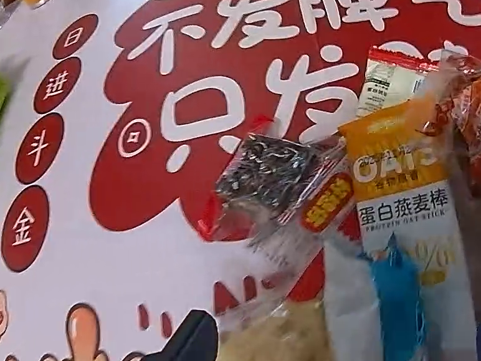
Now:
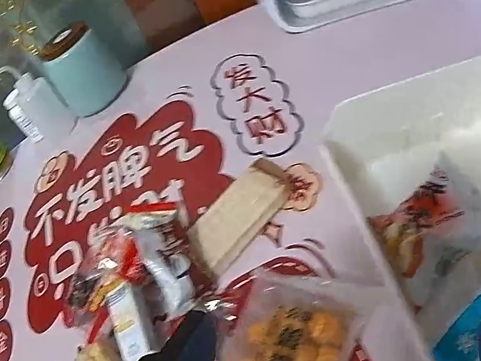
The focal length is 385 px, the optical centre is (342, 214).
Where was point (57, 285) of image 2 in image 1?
[177, 146]
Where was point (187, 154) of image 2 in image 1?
[464, 18]
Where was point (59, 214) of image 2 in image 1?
[196, 31]
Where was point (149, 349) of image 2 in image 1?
[472, 340]
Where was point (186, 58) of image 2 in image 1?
out of view
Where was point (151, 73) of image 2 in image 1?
out of view
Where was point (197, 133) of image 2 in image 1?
out of view
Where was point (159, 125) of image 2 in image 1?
out of view
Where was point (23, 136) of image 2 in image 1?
out of view
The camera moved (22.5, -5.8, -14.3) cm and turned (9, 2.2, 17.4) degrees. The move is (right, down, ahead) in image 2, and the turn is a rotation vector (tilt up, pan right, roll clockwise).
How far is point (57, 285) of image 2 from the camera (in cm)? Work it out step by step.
Match in image 1: (177, 146)
Lens distortion: too large to triangulate
Depth by eye ≈ 35.7 cm
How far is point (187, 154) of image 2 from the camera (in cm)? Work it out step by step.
Match in image 1: (464, 18)
Lens distortion: too large to triangulate
Depth by eye ≈ 42.5 cm
